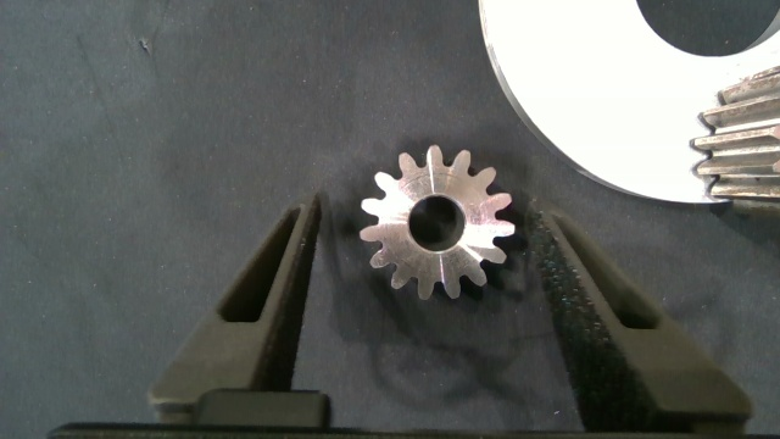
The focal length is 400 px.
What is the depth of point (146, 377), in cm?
14.0
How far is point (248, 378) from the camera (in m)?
0.067
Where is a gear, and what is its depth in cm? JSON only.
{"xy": [436, 249], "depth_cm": 12.3}
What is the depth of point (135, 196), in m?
0.133
